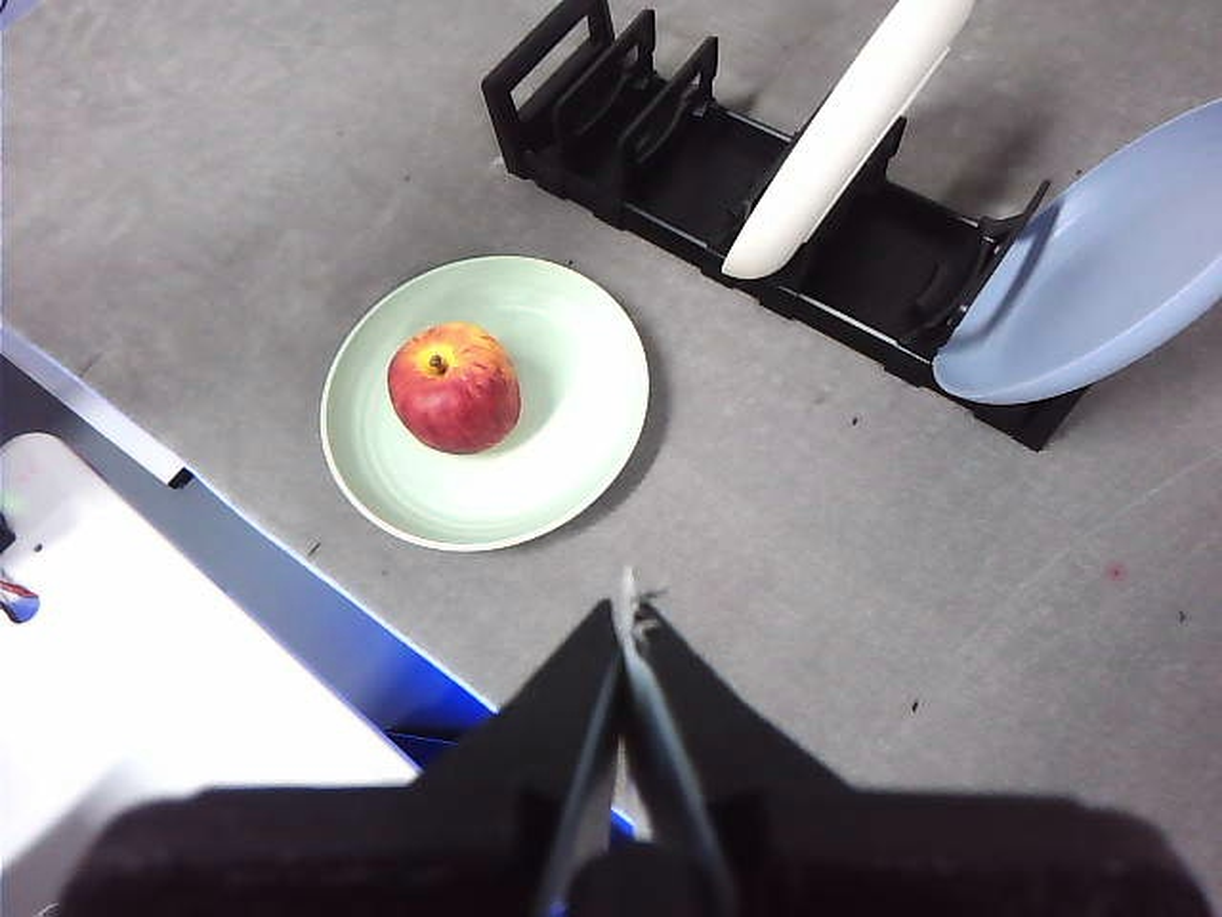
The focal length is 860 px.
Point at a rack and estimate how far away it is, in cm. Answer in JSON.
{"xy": [629, 136], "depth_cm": 52.5}
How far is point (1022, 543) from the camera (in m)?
0.47
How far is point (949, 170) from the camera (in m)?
0.58
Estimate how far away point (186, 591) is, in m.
0.51
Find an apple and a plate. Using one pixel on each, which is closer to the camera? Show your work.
Apple: pixel (453, 384), depth ≈ 47.0 cm
Plate: pixel (556, 413), depth ≈ 53.0 cm
Compare the depths: 47.0 < 53.0
Closer: apple
